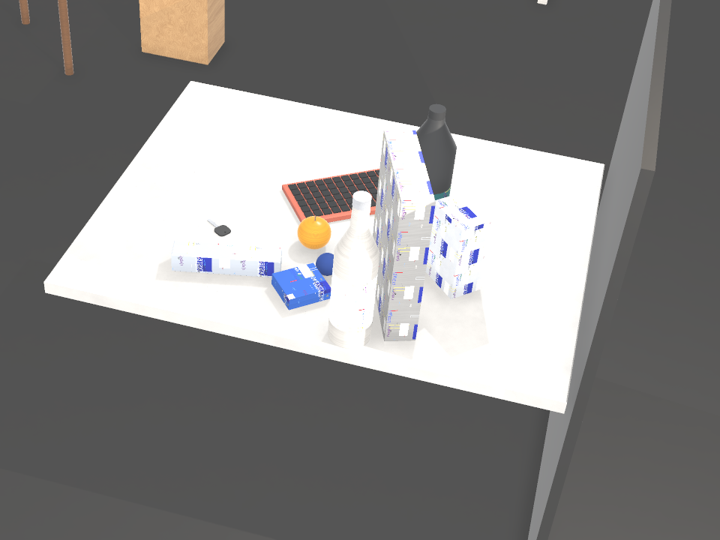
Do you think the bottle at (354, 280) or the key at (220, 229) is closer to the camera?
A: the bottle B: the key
A
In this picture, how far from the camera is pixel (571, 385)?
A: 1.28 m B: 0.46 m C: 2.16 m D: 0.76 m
C
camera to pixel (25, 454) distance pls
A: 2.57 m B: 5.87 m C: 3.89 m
A
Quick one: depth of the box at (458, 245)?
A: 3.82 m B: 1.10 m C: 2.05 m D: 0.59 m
C
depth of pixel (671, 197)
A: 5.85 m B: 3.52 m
B
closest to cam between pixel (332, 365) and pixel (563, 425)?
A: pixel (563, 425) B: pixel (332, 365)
A
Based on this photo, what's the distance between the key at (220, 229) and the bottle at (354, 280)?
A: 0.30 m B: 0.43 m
B
